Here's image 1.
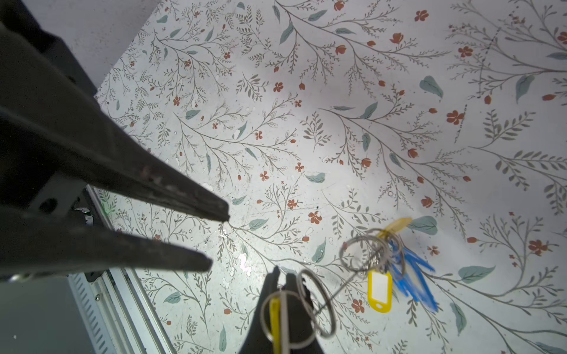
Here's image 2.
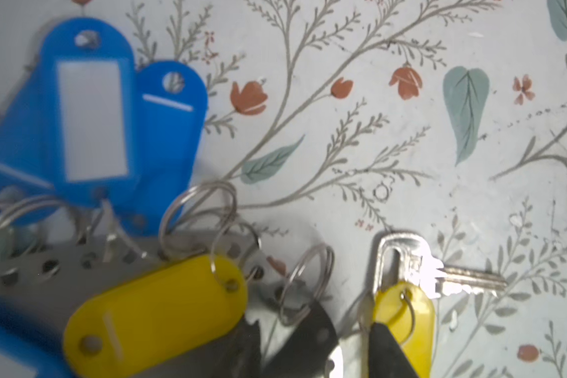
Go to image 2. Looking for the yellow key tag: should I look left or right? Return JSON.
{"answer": "left"}
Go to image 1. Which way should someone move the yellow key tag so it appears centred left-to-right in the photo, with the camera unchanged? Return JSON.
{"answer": "left"}
